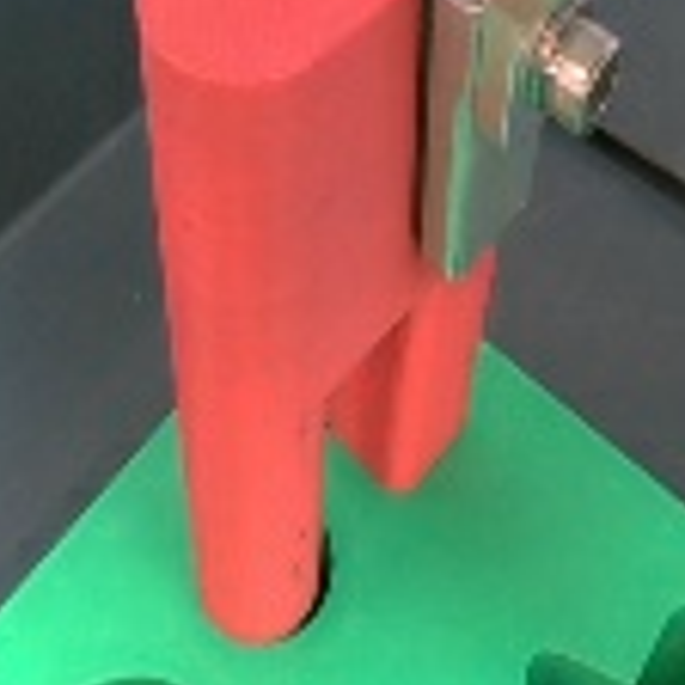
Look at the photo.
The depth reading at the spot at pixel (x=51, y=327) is 10.9 in.
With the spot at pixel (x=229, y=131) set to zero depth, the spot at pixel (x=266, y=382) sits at 1.0 in.
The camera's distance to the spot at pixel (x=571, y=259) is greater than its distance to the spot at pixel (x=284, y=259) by 7.1 in.
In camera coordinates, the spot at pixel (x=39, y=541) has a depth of 9.5 in.
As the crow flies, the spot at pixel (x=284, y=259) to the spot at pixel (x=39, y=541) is 5.9 in.
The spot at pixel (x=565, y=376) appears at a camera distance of 10.9 in.
